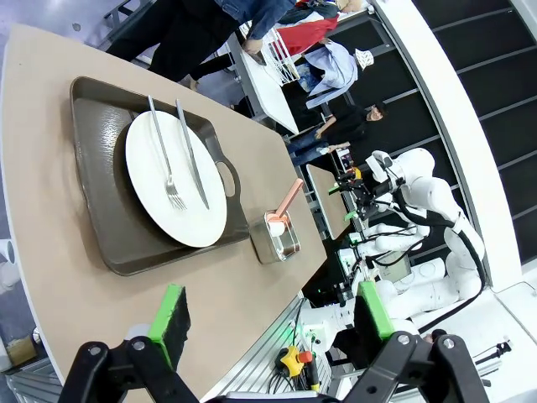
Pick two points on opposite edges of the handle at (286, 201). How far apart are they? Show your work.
Real span ~ 10.9 cm
Opposite edges: (277, 217), (300, 180)
Span in pixels = sqrt((300 - 277)**2 + (217 - 180)**2) = 44 px
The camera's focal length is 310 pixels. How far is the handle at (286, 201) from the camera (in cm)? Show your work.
Distance = focal length * real span / span in pixels = 310 * 10.9 / 44 = 76.8 cm
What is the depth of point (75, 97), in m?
0.35
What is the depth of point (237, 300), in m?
0.57
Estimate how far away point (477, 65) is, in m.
3.70
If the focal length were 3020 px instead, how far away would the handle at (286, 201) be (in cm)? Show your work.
Distance = focal length * real span / span in pixels = 3020 * 10.9 / 44 = 748.1 cm
